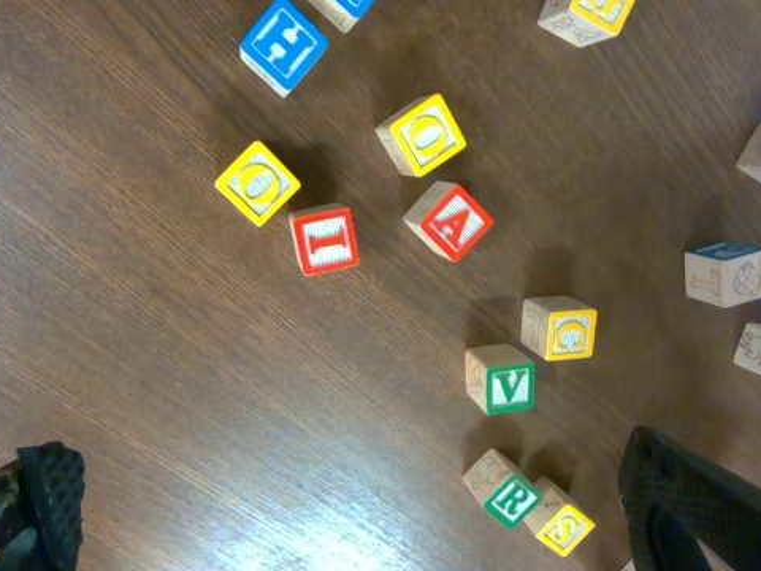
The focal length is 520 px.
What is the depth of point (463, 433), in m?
0.337
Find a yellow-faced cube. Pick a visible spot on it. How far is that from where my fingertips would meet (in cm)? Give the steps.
Where the fingertips would meet: pixel (329, 469), depth ~ 9.5 cm
Yellow-faced cube: pixel (259, 184), depth ~ 24.9 cm
Forward = object depth - fingertip depth = 24.9 - 9.5 = 15.4 cm
Right of the fingertips ~ -3.6 cm
Down from the fingertips ~ -8.3 cm
Straight-line distance = sqrt(forward**2 + right**2 + down**2) = sqrt(15.4**2 + (-3.6)**2 + (-8.3)**2) = 17.9 cm
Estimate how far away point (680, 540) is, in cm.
8.0
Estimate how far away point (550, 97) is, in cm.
29.3
